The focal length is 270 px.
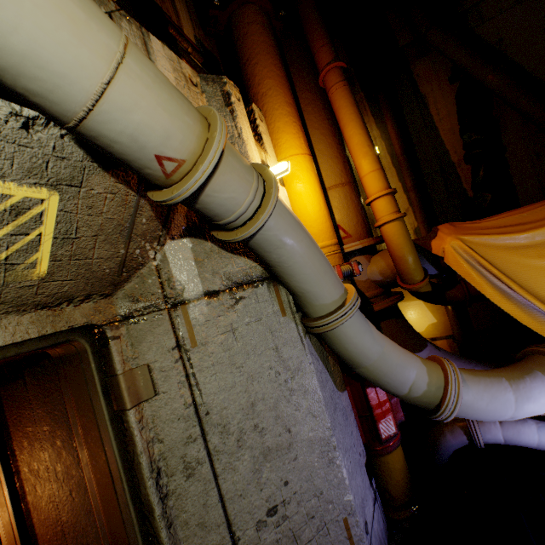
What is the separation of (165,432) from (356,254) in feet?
8.68

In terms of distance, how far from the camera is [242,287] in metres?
1.87

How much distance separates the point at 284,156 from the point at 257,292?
154 cm

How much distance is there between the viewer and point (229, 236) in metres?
1.44

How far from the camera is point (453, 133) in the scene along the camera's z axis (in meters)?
3.81

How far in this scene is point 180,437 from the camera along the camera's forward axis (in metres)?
1.56

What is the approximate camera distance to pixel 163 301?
1640 millimetres

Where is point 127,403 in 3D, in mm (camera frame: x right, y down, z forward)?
(-767, 690, 1439)

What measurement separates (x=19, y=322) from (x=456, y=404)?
2.58 m

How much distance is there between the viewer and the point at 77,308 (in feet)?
4.44

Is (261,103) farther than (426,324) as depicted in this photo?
No

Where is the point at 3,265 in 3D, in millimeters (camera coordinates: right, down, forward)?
(-1014, -27, 1028)

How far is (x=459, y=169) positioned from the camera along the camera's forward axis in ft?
12.5

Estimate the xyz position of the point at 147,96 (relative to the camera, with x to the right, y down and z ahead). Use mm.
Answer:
(-403, -568, 880)

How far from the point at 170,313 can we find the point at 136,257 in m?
0.38

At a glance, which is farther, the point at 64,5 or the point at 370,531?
the point at 370,531

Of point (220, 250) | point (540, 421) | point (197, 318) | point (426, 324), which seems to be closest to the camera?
point (197, 318)

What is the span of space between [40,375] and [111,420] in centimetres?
75

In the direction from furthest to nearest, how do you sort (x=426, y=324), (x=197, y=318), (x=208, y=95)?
1. (x=426, y=324)
2. (x=208, y=95)
3. (x=197, y=318)

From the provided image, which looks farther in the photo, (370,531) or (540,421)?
(540,421)

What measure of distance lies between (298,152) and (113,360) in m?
2.36

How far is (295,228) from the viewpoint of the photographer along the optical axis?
63.8 inches

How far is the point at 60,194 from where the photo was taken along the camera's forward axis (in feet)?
3.56
